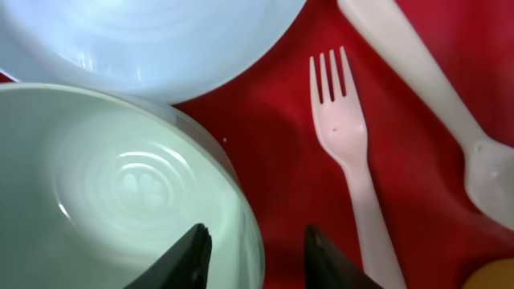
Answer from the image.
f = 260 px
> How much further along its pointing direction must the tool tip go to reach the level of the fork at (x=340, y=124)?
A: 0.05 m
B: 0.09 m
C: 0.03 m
A
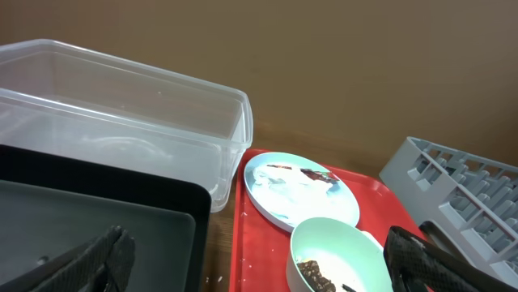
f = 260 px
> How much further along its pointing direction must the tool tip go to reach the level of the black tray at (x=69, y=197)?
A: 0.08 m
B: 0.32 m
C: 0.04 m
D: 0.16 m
D
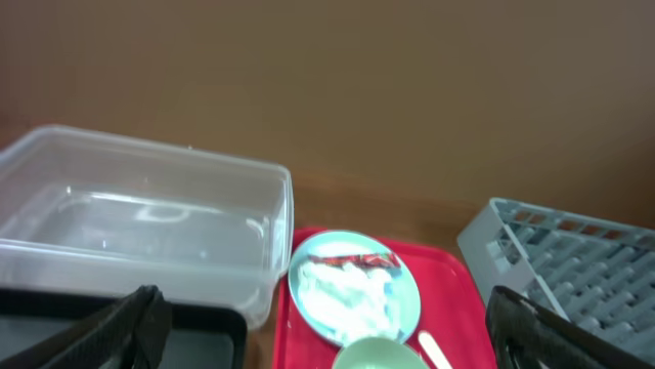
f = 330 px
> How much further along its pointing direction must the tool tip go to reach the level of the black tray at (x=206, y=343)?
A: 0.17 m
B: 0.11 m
A
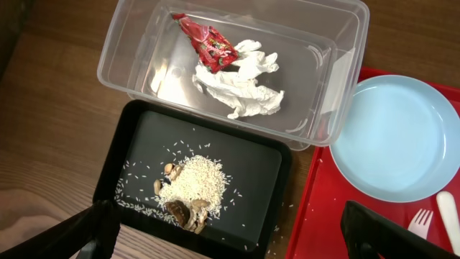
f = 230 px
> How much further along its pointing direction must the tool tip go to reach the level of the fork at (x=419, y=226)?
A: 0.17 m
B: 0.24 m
A
